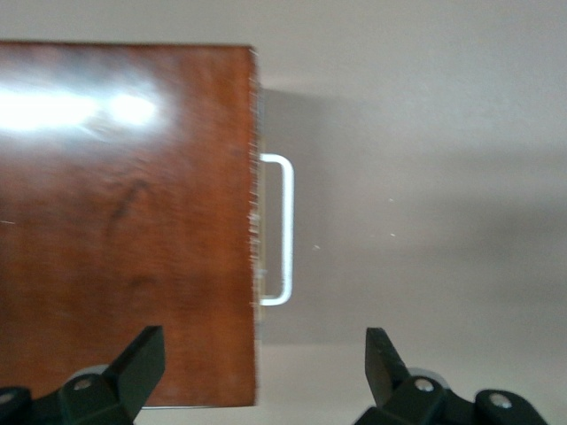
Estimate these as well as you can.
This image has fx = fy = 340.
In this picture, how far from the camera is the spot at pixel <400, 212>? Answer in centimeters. 53.3 centimeters
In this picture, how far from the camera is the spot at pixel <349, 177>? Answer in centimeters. 52.1 centimeters
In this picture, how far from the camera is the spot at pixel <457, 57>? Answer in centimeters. 49.4 centimeters
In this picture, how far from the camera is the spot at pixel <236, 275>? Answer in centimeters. 31.8 centimeters
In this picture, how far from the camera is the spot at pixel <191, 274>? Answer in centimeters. 31.7 centimeters
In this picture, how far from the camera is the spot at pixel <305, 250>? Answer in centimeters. 53.8 centimeters
